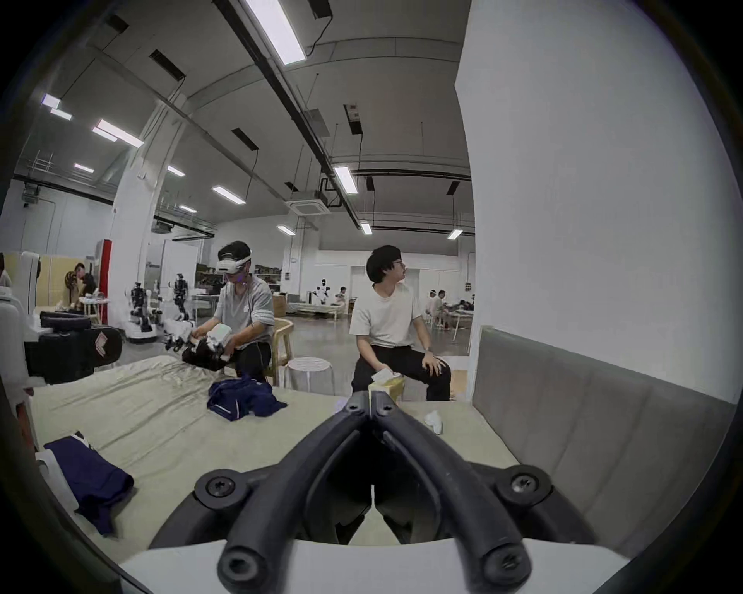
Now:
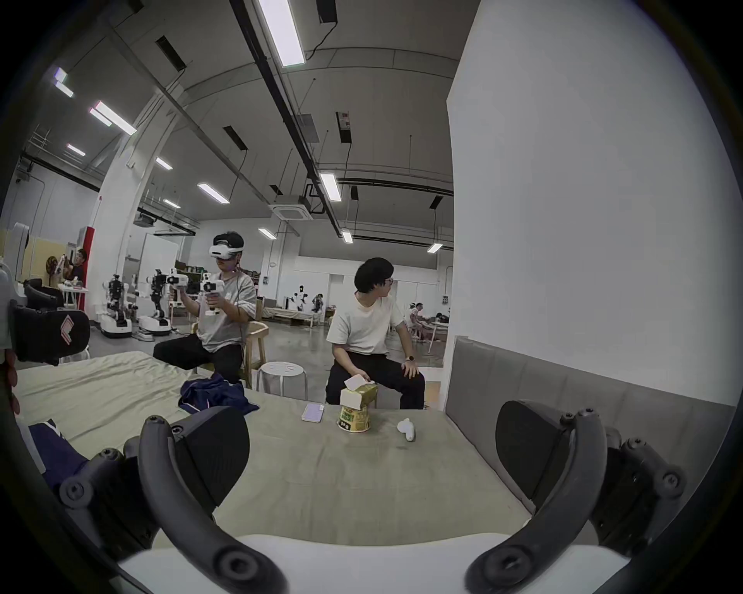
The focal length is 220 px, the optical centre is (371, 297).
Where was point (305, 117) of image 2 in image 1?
[313, 113]
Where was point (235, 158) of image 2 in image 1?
[247, 159]
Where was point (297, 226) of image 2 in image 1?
[314, 221]
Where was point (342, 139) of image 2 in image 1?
[352, 131]
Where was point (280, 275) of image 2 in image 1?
[301, 270]
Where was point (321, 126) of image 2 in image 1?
[330, 120]
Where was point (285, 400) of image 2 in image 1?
[312, 396]
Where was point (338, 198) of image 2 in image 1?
[354, 191]
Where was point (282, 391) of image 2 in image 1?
[309, 387]
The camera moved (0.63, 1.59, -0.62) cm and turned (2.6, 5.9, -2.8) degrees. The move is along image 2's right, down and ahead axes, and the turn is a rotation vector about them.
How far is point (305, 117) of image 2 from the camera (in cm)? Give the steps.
Match in image 1: (313, 113)
Lens distortion: too large to triangulate
Estimated depth ≈ 410.3 cm
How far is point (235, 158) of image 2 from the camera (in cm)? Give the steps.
Match in image 1: (247, 159)
Lens distortion: too large to triangulate
Estimated depth ≈ 550.4 cm
